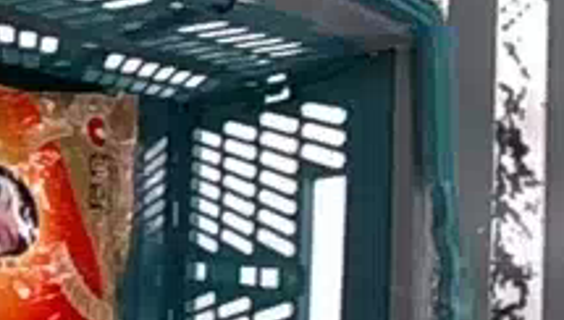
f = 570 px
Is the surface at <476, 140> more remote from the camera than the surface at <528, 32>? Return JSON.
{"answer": false}

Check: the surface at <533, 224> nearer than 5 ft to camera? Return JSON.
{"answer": false}

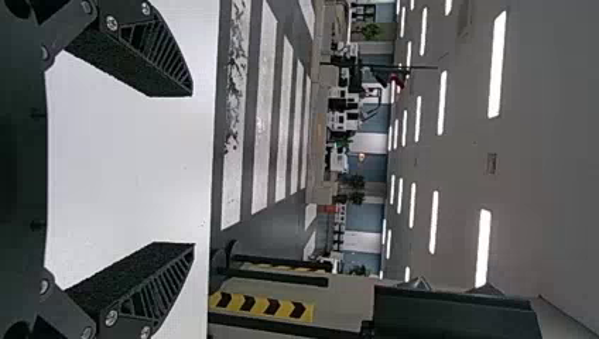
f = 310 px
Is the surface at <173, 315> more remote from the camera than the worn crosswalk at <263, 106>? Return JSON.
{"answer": false}

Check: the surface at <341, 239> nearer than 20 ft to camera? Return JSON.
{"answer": false}

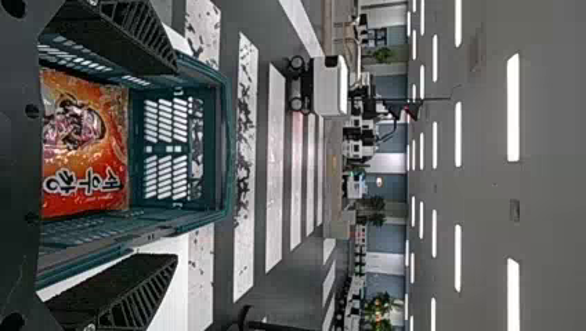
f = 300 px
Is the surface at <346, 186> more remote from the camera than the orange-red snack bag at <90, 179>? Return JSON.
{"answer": true}

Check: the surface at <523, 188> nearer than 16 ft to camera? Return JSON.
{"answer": true}

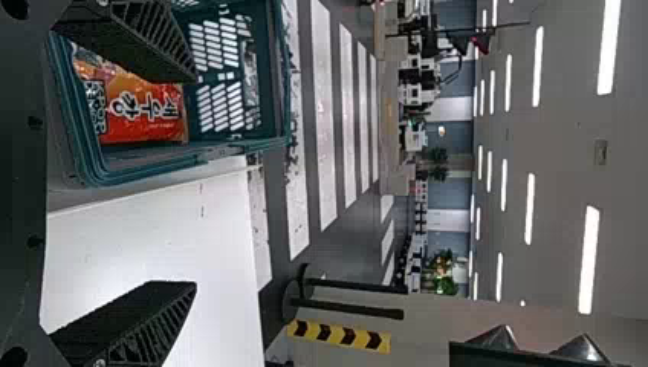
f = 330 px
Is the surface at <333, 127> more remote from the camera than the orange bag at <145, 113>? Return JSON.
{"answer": true}

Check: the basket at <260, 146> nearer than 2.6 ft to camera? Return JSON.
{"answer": true}

